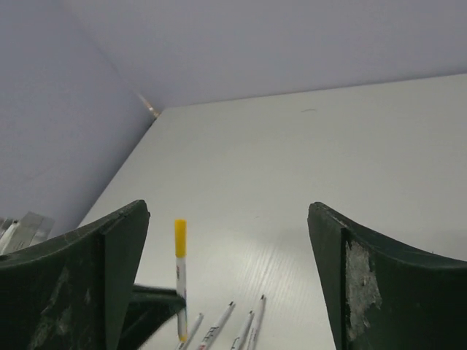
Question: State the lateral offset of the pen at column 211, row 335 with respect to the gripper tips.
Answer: Looks like 3.5 centimetres left.

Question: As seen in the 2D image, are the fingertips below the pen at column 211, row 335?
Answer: No.

